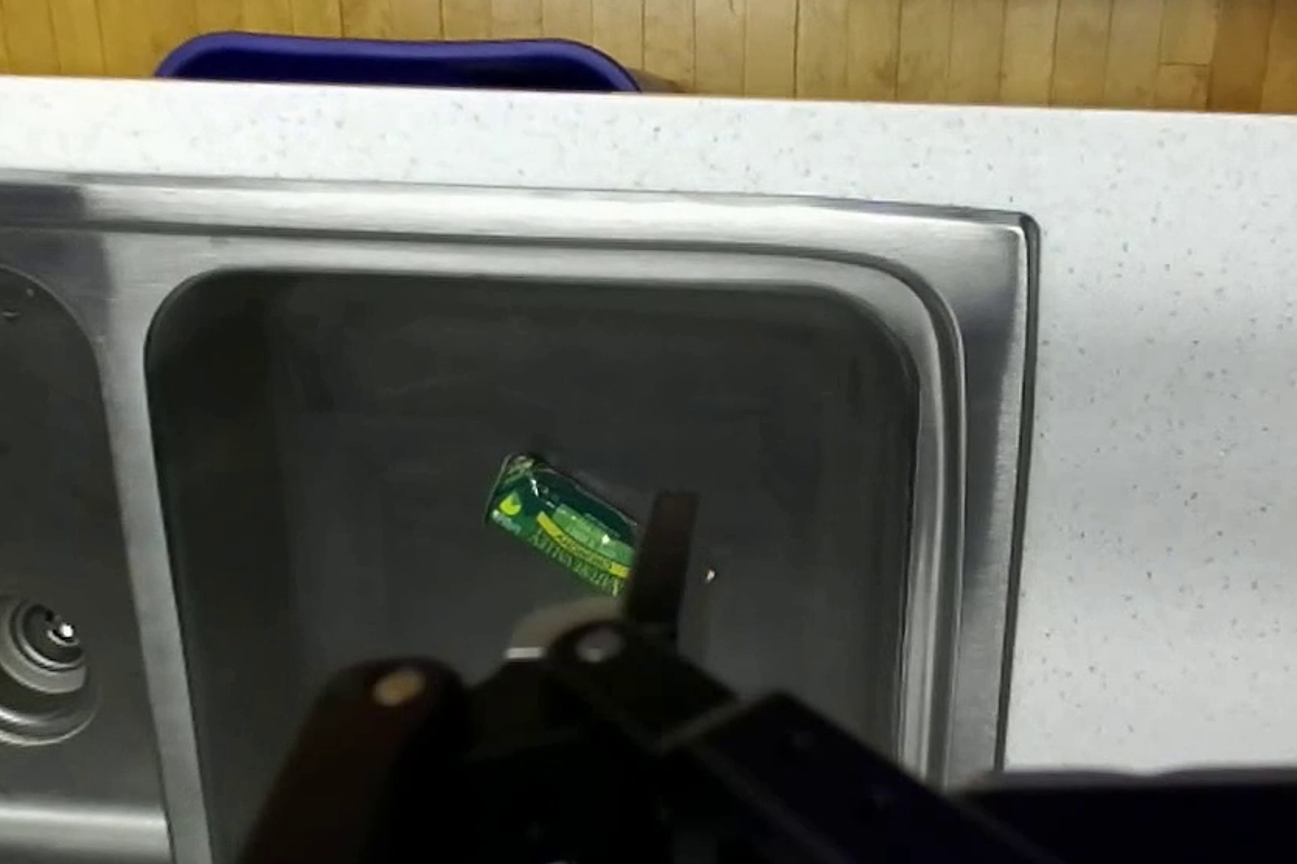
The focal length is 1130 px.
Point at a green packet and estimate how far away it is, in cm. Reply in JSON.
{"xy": [547, 508], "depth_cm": 65.8}
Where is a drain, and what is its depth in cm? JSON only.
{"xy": [10, 664], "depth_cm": 74.7}
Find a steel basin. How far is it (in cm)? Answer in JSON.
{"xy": [168, 392], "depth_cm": 53.9}
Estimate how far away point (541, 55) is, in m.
0.81
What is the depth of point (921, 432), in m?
0.51
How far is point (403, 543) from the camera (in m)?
0.68
